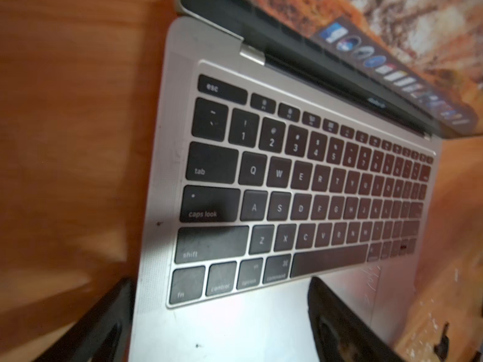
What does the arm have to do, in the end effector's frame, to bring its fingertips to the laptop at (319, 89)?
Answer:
right 0.060 metres, up 0.072 metres, forward 0.070 metres
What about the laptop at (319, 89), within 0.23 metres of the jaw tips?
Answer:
yes
